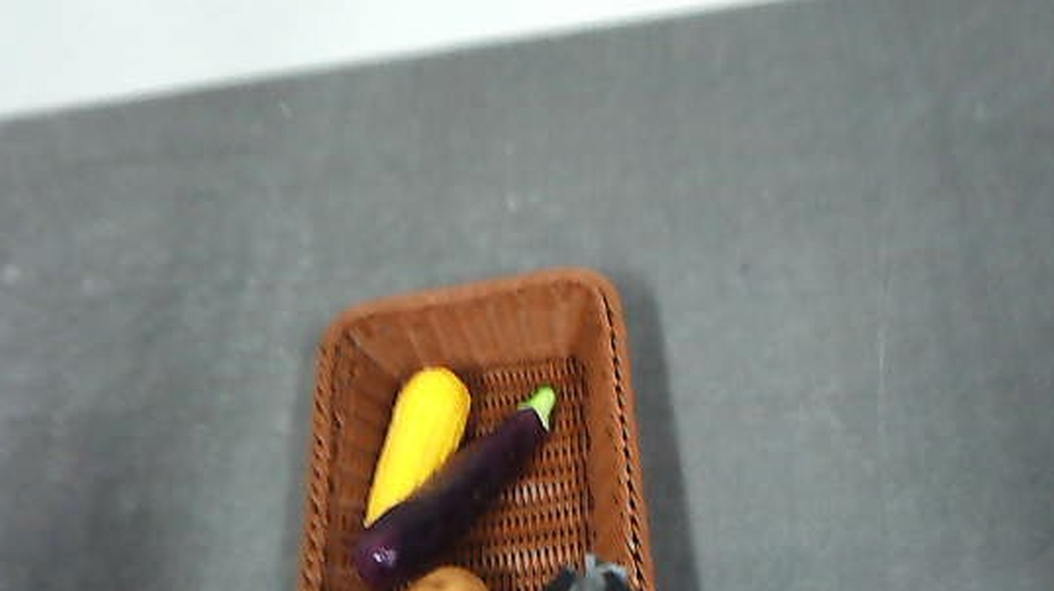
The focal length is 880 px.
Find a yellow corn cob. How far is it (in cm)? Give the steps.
Position in the image: (433, 400)
Edges: (386, 440), (448, 458)
Apparent size = sqrt((448 - 386)^2 + (458 - 440)^2) = 65 px
True size ≈ 3.9 cm
Depth = focal length * true size / apparent size = 880 * 3.9 / 65 = 52.8 cm
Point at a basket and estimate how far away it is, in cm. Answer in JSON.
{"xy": [547, 327], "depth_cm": 57.6}
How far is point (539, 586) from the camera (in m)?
0.519
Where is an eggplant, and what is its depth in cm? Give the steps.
Position in the image: (420, 529)
Edges: (443, 466), (480, 511)
Apparent size = sqrt((480 - 443)^2 + (511 - 466)^2) = 58 px
True size ≈ 3.4 cm
Depth = focal length * true size / apparent size = 880 * 3.4 / 58 = 51.6 cm
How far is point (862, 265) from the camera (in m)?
0.605
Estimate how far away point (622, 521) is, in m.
0.479
